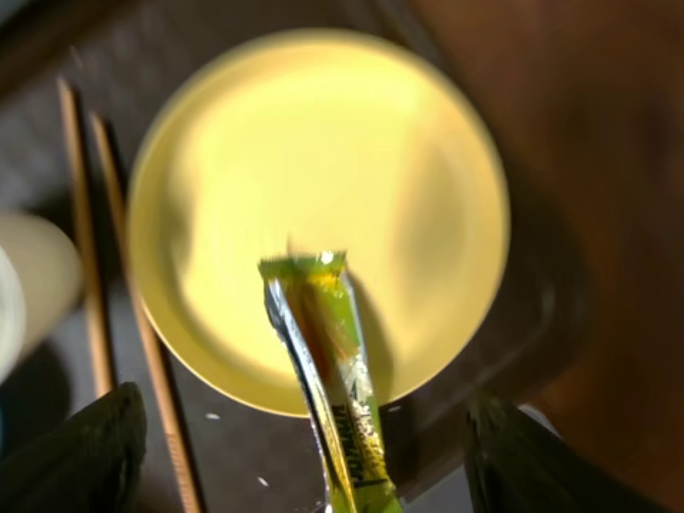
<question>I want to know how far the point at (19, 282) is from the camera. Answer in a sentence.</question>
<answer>The point at (19, 282) has a depth from the camera of 15.4 cm.</answer>
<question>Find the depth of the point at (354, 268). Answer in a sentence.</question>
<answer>From the viewpoint of this photo, the point at (354, 268) is 24.9 cm away.</answer>
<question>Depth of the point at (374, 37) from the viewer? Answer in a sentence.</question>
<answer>The camera is separated from the point at (374, 37) by 24.0 cm.</answer>
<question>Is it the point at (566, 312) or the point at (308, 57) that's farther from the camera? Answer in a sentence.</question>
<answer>For the point at (566, 312) versus the point at (308, 57), the deeper object is the point at (566, 312).</answer>
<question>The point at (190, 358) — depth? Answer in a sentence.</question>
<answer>The range from the camera to the point at (190, 358) is 22.8 cm.</answer>
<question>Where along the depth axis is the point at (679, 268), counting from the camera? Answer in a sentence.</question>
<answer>Measured from the camera, the point at (679, 268) is 28.7 cm away.</answer>
